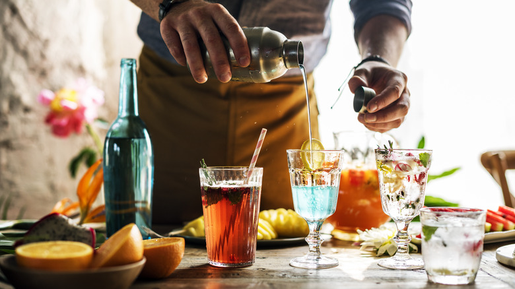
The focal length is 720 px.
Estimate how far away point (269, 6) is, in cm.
140.6
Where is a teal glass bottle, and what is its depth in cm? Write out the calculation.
Position in the image: (127, 161)
Edges: (127, 59), (127, 223)
Apparent size = 223 - 59 = 164 px
Physical size ≈ 26.1 cm
Distance from the camera = focal length · physical size / apparent size = 720 · 26.1 / 164 = 114.6 cm
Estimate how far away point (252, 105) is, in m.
1.46
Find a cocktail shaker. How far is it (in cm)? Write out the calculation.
Position in the image: (262, 56)
Edges: (204, 64), (303, 49)
Apparent size = √((303 - 204)² + (64 - 49)²) = 100 px
Physical size ≈ 14.5 cm
Distance from the camera = focal length · physical size / apparent size = 720 · 14.5 / 100 = 104.4 cm
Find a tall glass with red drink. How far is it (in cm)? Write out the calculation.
Position in the image: (230, 213)
Edges: (230, 167), (232, 266)
Apparent size = √((232 - 230)² + (266 - 167)²) = 99 px
Physical size ≈ 13.9 cm
Distance from the camera = focal length · physical size / apparent size = 720 · 13.9 / 99 = 101.1 cm
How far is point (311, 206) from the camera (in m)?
1.04
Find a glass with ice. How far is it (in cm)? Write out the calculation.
Position in the image: (403, 196)
Edges: (401, 268), (403, 150)
Apparent size = √((403 - 401)² + (268 - 150)²) = 118 px
Physical size ≈ 17.1 cm
Distance from the camera = focal length · physical size / apparent size = 720 · 17.1 / 118 = 104.3 cm
